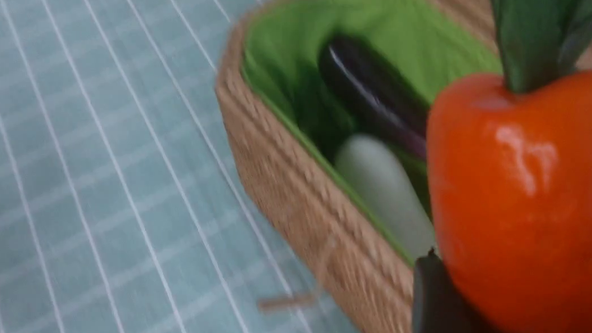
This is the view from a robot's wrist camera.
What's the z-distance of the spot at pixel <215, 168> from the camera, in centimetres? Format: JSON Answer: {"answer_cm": 44.6}
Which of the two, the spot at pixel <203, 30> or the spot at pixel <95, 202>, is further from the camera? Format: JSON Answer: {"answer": "spot at pixel <203, 30>"}
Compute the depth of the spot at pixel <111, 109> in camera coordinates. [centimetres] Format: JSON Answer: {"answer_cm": 48.6}
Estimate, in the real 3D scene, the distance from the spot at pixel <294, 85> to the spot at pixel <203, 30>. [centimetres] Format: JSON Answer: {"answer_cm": 15.8}
